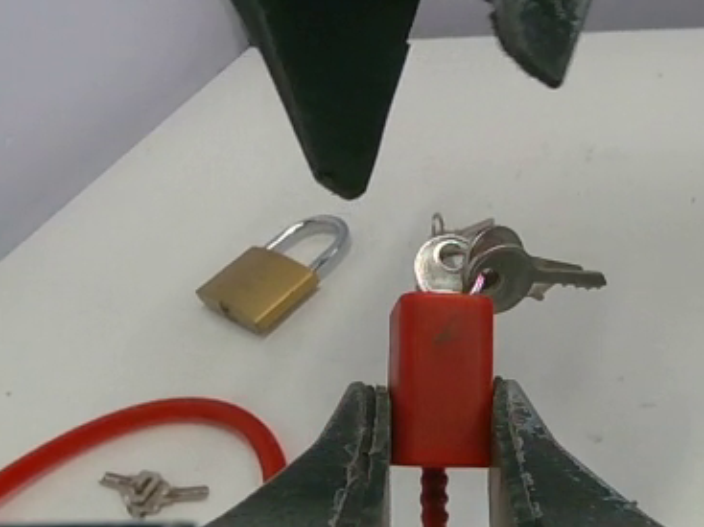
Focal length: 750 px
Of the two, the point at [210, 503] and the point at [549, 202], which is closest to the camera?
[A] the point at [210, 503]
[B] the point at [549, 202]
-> [A]
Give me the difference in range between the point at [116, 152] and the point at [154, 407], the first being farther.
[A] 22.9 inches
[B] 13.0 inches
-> [B]
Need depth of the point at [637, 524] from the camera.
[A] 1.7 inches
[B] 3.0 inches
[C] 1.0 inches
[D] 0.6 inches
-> [B]
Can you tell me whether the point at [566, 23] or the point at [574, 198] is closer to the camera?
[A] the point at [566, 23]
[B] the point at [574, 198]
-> [A]
